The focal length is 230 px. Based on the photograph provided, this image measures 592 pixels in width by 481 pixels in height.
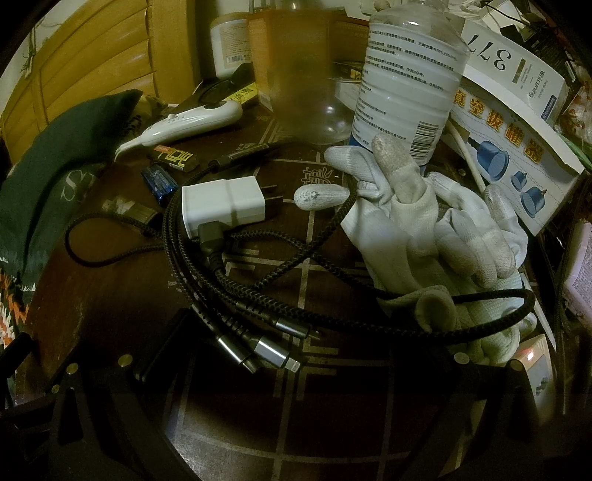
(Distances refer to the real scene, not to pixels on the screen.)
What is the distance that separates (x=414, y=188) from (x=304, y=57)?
0.115 m

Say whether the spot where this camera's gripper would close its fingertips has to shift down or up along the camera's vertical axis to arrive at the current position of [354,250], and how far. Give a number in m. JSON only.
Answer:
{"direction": "up", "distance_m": 0.035}

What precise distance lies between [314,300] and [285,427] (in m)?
0.060

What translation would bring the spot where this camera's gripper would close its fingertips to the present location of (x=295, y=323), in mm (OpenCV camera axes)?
(-1, -5, -38)

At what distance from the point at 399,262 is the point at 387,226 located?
0.018 meters

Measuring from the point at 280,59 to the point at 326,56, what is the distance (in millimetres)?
33

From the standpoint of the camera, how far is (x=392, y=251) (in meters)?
0.099

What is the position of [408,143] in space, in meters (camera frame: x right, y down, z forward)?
(0.066, -0.060, 0.110)

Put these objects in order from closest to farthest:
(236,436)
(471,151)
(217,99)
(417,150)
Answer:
(236,436), (417,150), (471,151), (217,99)

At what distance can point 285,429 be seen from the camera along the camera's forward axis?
7.1 cm

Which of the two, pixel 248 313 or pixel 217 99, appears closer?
pixel 248 313

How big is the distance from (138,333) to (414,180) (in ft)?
0.532

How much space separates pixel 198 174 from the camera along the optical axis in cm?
14.0

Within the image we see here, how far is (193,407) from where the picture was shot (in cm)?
7.4

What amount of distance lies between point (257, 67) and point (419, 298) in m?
0.210

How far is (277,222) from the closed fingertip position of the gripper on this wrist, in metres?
0.052

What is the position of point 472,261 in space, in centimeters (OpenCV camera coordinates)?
(9.0, 0.7, 9.0)

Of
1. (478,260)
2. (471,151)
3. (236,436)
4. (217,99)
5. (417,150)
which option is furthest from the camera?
(217,99)

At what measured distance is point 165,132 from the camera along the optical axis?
163 mm

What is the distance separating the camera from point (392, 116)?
0.334ft

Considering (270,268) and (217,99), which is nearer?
(270,268)

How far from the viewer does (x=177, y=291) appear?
0.348ft

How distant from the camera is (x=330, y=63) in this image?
0.118m

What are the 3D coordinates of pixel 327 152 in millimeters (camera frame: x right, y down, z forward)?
(21, -60, 135)

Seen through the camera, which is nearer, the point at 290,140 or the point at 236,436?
the point at 236,436

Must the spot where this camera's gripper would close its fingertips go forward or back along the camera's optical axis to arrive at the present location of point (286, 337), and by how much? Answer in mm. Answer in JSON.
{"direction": "back", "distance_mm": 34}

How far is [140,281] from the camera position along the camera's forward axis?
0.108 meters
